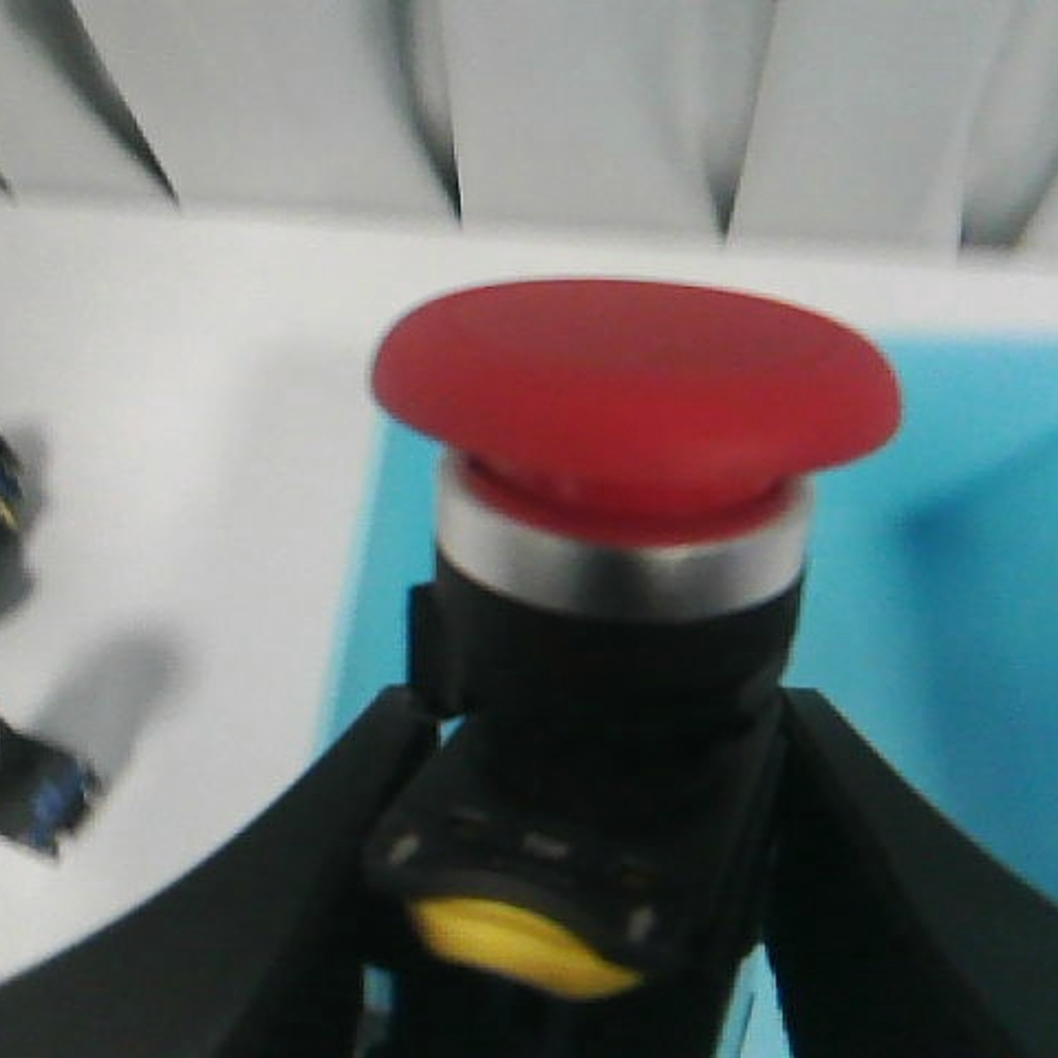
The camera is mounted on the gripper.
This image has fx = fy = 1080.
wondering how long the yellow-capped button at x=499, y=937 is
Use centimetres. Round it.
I make the yellow-capped button at x=499, y=937 about 2 centimeters.
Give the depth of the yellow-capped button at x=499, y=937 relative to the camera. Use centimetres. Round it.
Depth: 8 centimeters.
